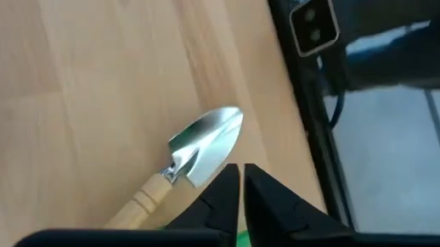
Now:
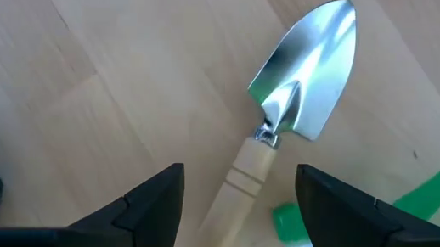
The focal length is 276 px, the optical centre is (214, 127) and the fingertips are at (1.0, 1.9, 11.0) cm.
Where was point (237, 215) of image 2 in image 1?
[133, 223]
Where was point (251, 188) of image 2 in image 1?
[149, 207]
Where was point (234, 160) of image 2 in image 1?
[143, 185]
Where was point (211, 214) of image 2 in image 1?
[116, 219]
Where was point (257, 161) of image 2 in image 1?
[158, 190]
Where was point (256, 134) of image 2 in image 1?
[162, 172]
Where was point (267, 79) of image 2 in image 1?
[181, 138]
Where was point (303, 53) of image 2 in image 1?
[208, 131]
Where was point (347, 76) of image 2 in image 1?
[227, 154]
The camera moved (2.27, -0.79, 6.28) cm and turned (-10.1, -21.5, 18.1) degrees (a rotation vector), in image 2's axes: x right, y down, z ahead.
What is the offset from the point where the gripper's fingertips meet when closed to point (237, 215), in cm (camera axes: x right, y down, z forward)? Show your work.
Match in image 1: (133, 223)
Lens distortion: small
Without the rotation = (133, 223) rotated by (10.1, 21.5, -18.1) degrees = (263, 173)
Shift in y = 173 - 215 = -42 px
Pixels from centre = 173 - 127 = 46 px
Depth = (focal length * move down - pixels from centre * move ahead) / shift = (276 * (-0.79) - 46 * 6.28) / (-42) = (-218.04 - 288.88) / (-42) = -506.92 / (-42) = 12.1 cm
Right of the camera = (x - centre x) * depth / focal length = (237 - 214) * 12.1 / 276 = 1.0 cm
Down from the camera = (y - centre y) * depth / focal length = (215 - 127) * 12.1 / 276 = 3.9 cm
Offset = (right, down, depth) - fingertips = (1.0, 3.9, 12.1) - (1.0, 1.9, 11.0) = (0.0, 2.0, 1.1) cm
Would closing now pinch that exact spot? no
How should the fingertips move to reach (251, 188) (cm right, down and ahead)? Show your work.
Match in image 1: (149, 207)
Lens distortion: small
Without the rotation = (149, 207) rotated by (10.1, 21.5, -18.1) degrees = (273, 156)
Shift in y = 156 - 188 = -32 px
Pixels from centre = 156 - 127 = 29 px
Depth = (focal length * move down - pixels from centre * move ahead) / shift = (276 * (-0.79) - 29 * 6.28) / (-32) = (-218.04 - 182.12) / (-32) = -400.16 / (-32) = 12.5 cm
Right of the camera = (x - centre x) * depth / focal length = (251 - 214) * 12.5 / 276 = 1.7 cm
Down from the camera = (y - centre y) * depth / focal length = (188 - 127) * 12.5 / 276 = 2.8 cm
Offset = (right, down, depth) - fingertips = (1.7, 2.8, 12.5) - (1.0, 1.9, 11.0) = (0.7, 0.9, 1.5) cm
Would closing now pinch that exact spot? maybe
